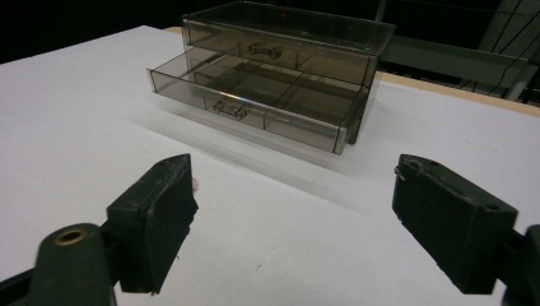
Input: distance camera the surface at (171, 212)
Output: 77 millimeters
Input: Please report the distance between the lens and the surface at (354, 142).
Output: 313 millimeters
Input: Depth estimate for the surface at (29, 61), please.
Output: 455 millimeters
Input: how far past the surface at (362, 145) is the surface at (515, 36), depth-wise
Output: 1232 millimeters
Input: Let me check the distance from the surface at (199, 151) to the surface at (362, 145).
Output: 182 millimeters
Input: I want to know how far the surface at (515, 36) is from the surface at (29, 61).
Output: 2147 millimeters
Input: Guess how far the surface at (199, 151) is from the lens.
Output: 297 millimeters
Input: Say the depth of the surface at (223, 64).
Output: 334 millimeters
